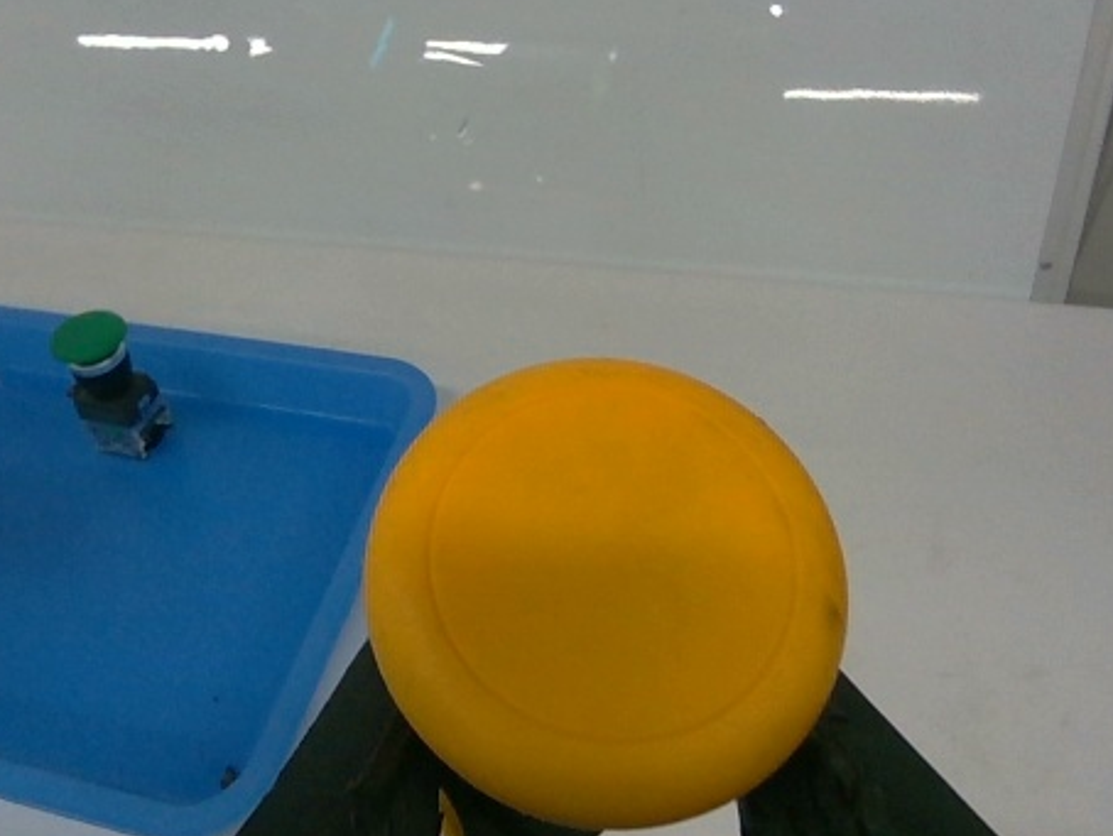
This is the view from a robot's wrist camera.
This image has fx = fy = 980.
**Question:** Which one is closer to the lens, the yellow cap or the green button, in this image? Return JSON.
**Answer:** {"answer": "yellow cap"}

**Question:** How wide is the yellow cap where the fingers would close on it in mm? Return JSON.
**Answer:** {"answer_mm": 36}

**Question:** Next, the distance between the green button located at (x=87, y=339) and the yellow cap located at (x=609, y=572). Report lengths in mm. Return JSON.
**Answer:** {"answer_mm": 457}

